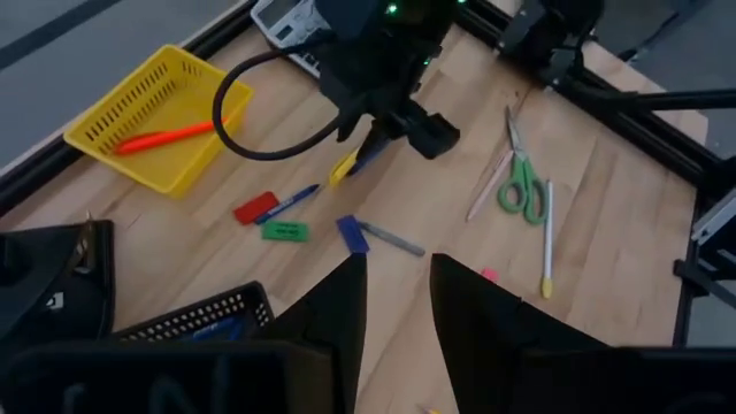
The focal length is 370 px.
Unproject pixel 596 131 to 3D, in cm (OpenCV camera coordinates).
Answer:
(38.0, -13.2, 62.0)

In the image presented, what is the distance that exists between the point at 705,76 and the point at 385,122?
2.869m

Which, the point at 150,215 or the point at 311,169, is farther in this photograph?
the point at 311,169

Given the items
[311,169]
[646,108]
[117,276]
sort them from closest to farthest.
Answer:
[117,276] < [311,169] < [646,108]

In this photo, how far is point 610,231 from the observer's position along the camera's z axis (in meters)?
0.544

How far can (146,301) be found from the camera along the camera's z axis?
14.17 inches

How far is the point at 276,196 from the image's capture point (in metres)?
0.435

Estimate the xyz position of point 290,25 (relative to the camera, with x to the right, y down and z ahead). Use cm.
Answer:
(-10.9, -25.2, 50.5)

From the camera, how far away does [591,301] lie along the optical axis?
0.489 meters

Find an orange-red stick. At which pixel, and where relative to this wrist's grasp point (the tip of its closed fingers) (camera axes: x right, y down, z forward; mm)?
[173,133], offset (-233, -106, 309)

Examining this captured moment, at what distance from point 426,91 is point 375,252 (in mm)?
268

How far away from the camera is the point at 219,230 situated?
403 mm

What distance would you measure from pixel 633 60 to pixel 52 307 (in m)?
2.723

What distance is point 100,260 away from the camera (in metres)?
0.349

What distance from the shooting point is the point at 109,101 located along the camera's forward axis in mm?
372

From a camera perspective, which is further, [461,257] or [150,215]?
[461,257]

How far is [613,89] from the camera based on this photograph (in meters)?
0.626

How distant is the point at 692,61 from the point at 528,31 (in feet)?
8.213
